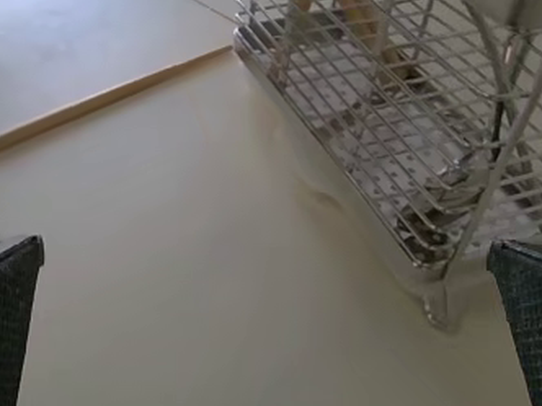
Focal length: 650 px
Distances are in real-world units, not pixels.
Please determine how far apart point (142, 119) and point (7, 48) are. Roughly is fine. About 125mm.
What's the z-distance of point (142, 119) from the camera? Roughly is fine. About 367mm.
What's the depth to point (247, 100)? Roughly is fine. About 387mm.
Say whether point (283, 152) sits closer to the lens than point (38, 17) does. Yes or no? Yes.
